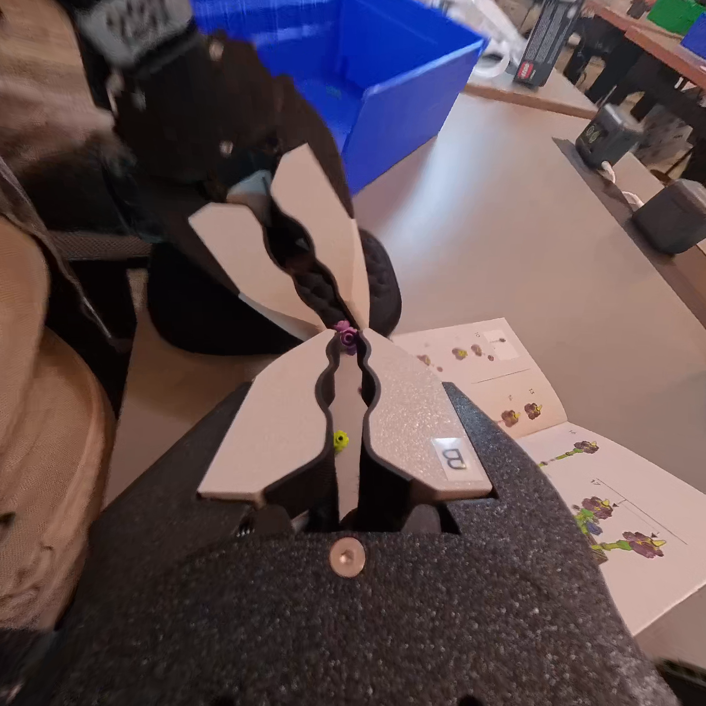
> Compare the depth of the spot at pixel <656, 165> and the spot at pixel <3, 516>. Which is farther?
The spot at pixel <656, 165>
> what is the distance from camera to the black box at <542, 42> minus the distance to the open instruction booklet at <535, 439>
Report lengths in millimetres. A rough figure will do.
305 mm
> Need to know if the spot at pixel <395, 207> is further from the camera than the spot at pixel <241, 504>.
Yes
